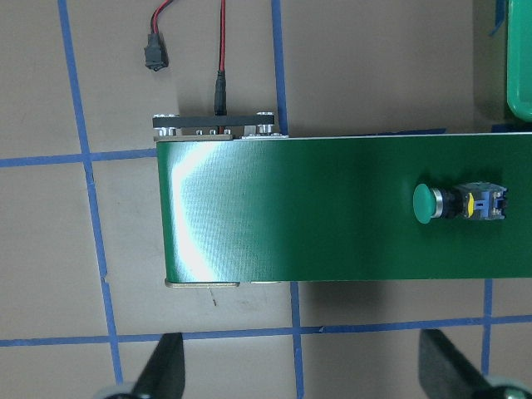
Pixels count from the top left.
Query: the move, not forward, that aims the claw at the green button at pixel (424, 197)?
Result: right: 13.5 cm, then up: 3.7 cm
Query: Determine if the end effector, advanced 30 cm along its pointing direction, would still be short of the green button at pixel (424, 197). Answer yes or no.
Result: no
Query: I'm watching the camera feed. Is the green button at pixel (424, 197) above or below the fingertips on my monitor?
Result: above
